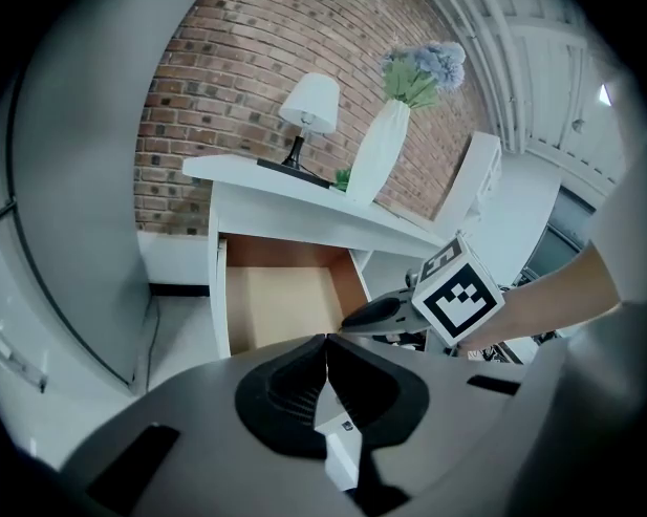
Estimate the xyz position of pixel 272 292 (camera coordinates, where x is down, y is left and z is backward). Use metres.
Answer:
(0.074, 0.114, -0.336)

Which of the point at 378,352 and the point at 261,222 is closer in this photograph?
the point at 378,352

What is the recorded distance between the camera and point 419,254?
0.505m

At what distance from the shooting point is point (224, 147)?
49.5 centimetres

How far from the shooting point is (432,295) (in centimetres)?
11.6

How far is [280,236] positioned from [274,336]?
0.644 ft

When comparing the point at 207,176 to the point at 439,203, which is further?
the point at 439,203

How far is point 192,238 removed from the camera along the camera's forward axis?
61.3cm

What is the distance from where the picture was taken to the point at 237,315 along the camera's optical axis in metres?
0.271

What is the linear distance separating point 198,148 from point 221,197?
577mm

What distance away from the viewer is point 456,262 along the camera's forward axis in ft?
0.342

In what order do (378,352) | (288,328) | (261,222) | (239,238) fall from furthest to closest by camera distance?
(288,328)
(239,238)
(261,222)
(378,352)

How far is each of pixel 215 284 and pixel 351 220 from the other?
0.832ft

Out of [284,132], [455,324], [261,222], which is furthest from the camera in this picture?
[284,132]

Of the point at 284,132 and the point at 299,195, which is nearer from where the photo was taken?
the point at 299,195

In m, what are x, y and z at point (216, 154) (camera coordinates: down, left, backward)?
(-0.419, 0.426, -0.495)

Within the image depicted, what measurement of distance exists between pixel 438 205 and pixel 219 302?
6.337ft

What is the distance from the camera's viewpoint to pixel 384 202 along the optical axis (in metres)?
1.071

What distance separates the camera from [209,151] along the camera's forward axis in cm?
47.4

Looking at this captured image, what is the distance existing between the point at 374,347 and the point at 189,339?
0.862 meters

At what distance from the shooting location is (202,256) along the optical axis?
665 millimetres

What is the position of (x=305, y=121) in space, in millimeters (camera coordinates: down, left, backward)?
(-499, 63, -467)

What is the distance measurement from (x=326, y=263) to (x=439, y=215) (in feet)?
5.172
